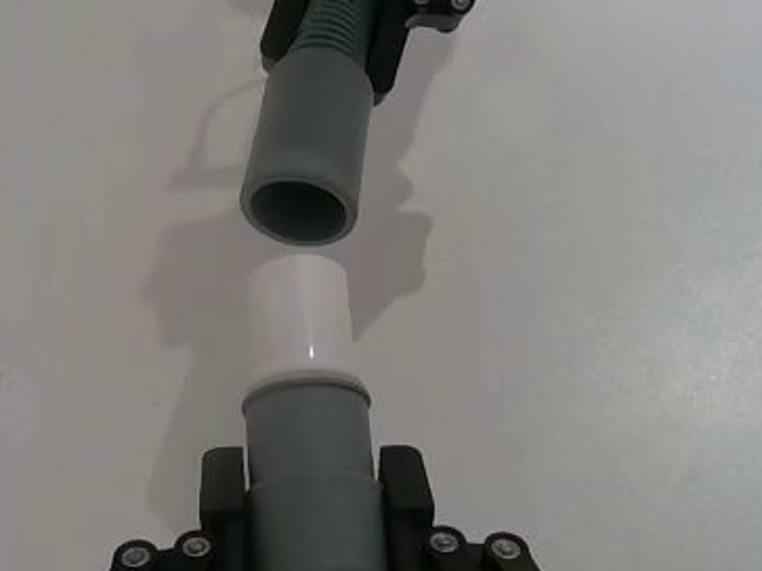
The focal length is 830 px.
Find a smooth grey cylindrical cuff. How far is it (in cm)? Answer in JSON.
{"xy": [307, 160], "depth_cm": 20.6}
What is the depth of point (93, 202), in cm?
36.0
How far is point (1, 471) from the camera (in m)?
0.307
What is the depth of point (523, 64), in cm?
32.8
